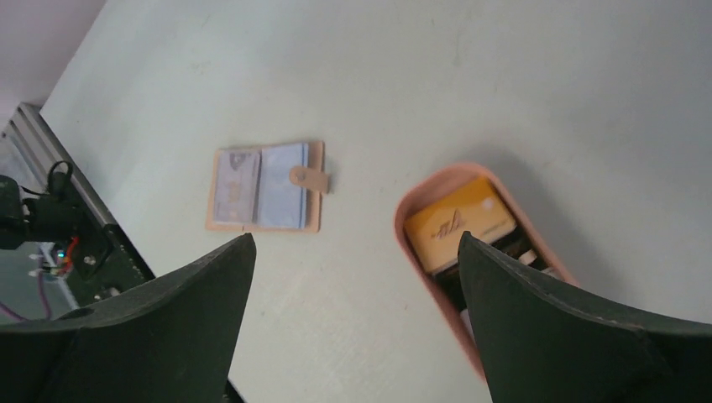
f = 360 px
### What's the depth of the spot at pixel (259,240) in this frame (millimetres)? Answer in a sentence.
The camera is separated from the spot at pixel (259,240) by 429 mm.

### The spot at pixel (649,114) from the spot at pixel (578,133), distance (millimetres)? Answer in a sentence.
The actual distance between the spot at pixel (649,114) and the spot at pixel (578,133) is close to 54 mm.

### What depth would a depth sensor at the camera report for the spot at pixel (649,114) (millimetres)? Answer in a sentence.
Seen from the camera, the spot at pixel (649,114) lies at a depth of 301 mm.

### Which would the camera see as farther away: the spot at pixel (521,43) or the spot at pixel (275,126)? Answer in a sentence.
Between the spot at pixel (521,43) and the spot at pixel (275,126), the one lying at greater depth is the spot at pixel (275,126).

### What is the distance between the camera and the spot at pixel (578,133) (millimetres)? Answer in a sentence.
The distance from the camera to the spot at pixel (578,133) is 318 mm.

